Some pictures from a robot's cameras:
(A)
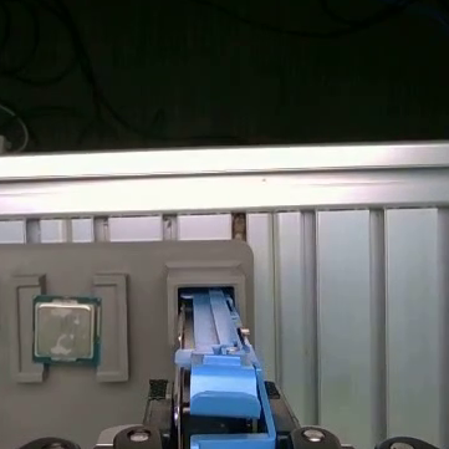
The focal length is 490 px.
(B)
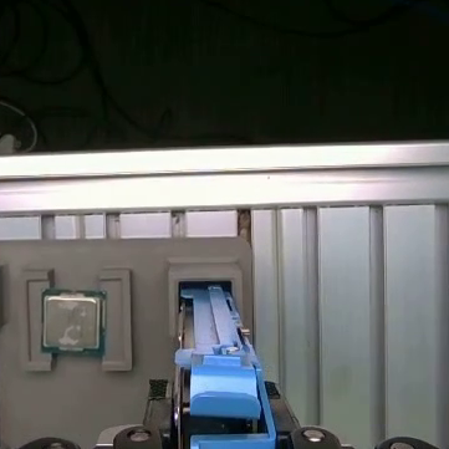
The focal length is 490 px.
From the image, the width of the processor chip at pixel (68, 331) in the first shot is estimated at 3.7 centimetres.
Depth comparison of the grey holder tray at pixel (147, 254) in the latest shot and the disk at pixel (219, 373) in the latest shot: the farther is the grey holder tray.
